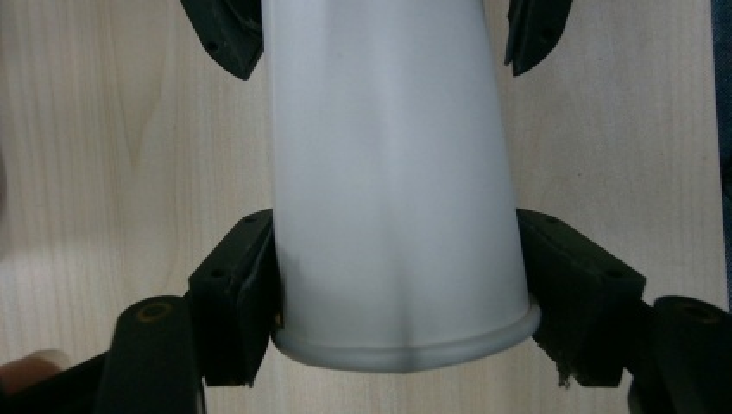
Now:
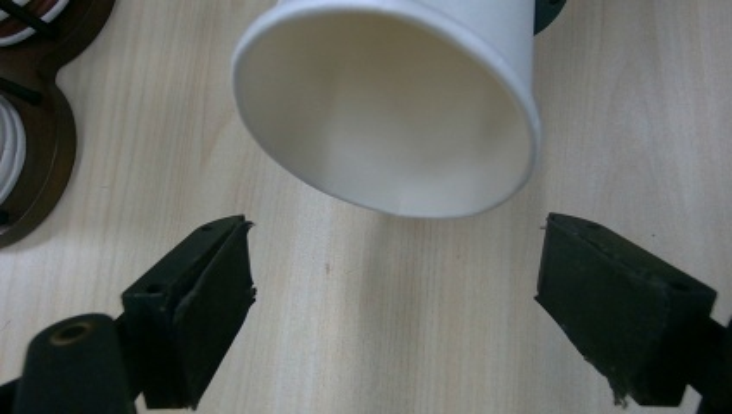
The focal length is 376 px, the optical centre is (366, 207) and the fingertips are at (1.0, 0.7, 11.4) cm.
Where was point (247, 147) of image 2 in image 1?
[175, 142]
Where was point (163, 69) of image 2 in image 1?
[67, 70]
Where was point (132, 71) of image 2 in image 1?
[34, 76]
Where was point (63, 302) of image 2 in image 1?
[28, 324]
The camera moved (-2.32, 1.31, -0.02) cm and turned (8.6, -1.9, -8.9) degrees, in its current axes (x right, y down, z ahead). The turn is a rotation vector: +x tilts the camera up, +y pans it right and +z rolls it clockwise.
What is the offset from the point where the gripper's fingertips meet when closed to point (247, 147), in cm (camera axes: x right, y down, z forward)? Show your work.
In image 1: (175, 142)
Lens distortion: small
With the camera's turn undone = (175, 142) rotated by (-8.6, 1.9, 8.9) degrees = (202, 173)
Parallax in x = 202 - 247 = -45 px
Pixels from centre = 202 - 366 = -164 px
Depth = (focal length * move right - pixels from centre * move ahead) / parallax = (376 * (-2.32) - (-164) * (-0.02)) / (-45) = (-872.32 - 3.28) / (-45) = -875.6 / (-45) = 19.5 cm
Right of the camera = (x - centre x) * depth / focal length = (247 - 366) * 19.5 / 376 = -6.2 cm
Down from the camera = (y - centre y) * depth / focal length = (147 - 207) * 19.5 / 376 = -3.1 cm
Offset = (right, down, depth) - fingertips = (-6.2, -3.1, 19.5) - (1.0, 0.7, 11.4) = (-7.2, -3.8, 8.1) cm
Would the fingertips close on that exact spot? no
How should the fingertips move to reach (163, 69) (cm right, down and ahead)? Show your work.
In image 1: (67, 70)
Lens distortion: small
With the camera's turn undone = (67, 70) rotated by (-8.6, 1.9, 8.9) degrees = (119, 94)
Parallax in x = 119 - 163 = -44 px
Pixels from centre = 119 - 366 = -247 px
Depth = (focal length * move right - pixels from centre * move ahead) / parallax = (376 * (-2.32) - (-247) * (-0.02)) / (-44) = (-872.32 - 4.94) / (-44) = -877.26 / (-44) = 19.9 cm
Right of the camera: about -10.9 cm
Down from the camera: about -7.4 cm
Offset = (right, down, depth) - fingertips = (-10.9, -7.4, 19.9) - (1.0, 0.7, 11.4) = (-11.9, -8.1, 8.5) cm
Would the fingertips close on that exact spot? no
